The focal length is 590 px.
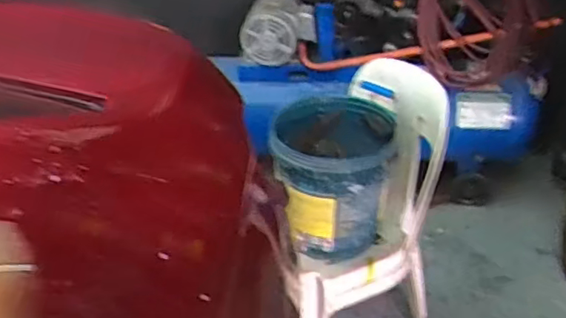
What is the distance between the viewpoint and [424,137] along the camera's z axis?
5.171 feet

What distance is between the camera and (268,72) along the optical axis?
7.663 ft

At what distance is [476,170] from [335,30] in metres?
0.819

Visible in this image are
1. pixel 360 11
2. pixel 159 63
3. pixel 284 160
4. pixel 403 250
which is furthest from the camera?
pixel 360 11

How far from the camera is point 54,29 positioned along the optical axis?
1078 millimetres

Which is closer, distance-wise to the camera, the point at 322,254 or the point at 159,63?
the point at 159,63

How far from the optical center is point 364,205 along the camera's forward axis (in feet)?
4.756

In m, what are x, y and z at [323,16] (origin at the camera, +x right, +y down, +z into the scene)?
(0.154, -0.545, 2.249)

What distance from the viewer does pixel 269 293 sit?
1.032 m

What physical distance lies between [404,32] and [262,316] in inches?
65.72

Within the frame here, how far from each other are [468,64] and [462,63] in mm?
25

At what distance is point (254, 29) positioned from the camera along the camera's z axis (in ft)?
7.477

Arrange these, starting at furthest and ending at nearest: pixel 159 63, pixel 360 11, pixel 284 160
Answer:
pixel 360 11
pixel 284 160
pixel 159 63

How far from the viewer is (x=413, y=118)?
160.4 cm

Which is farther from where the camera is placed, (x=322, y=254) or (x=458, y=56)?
(x=458, y=56)

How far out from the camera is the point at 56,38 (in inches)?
42.17

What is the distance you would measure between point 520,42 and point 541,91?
222 mm

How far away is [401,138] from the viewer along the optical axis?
1.637 metres

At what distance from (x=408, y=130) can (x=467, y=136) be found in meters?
0.922

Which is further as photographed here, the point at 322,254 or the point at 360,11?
the point at 360,11

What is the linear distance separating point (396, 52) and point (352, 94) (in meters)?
0.699

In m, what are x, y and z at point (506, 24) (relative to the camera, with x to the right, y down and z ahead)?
(0.860, -0.521, 2.268)

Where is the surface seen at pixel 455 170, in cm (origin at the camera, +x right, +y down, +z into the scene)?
(71.9, 4.8, 246.0)
